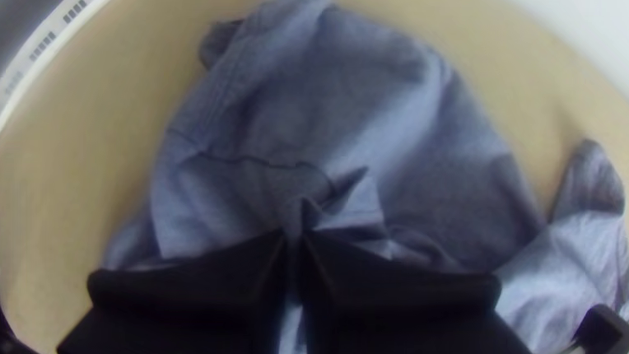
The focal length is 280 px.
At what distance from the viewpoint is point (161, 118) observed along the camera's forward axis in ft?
0.64

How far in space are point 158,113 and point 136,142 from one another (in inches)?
1.17

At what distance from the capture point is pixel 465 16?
0.21m

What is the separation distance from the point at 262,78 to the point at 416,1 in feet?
0.59

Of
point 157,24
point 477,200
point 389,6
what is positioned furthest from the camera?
point 157,24

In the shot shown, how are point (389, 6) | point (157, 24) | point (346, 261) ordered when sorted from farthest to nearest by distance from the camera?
point (157, 24) > point (389, 6) > point (346, 261)

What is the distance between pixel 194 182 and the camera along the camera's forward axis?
12.8 centimetres

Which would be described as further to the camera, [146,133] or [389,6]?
[389,6]

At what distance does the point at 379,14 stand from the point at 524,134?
0.513 feet

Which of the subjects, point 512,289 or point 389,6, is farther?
point 389,6

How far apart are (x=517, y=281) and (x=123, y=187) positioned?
0.862 ft

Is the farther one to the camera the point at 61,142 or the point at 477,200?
the point at 61,142

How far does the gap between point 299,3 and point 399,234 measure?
0.16 m

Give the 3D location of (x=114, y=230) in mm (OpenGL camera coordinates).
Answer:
(-145, -42, -166)

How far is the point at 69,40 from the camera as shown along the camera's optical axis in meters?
0.28

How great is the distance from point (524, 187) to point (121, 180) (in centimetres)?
27.6

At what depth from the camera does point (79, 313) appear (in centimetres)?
14.3

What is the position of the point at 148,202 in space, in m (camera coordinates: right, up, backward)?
(-0.106, -0.018, -0.159)

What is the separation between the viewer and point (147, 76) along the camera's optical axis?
0.21 meters

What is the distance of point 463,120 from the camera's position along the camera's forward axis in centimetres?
15.2

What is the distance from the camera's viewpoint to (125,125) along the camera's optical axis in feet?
0.65

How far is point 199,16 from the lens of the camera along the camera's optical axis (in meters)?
0.24

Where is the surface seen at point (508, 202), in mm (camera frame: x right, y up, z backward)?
(113, -16, -137)
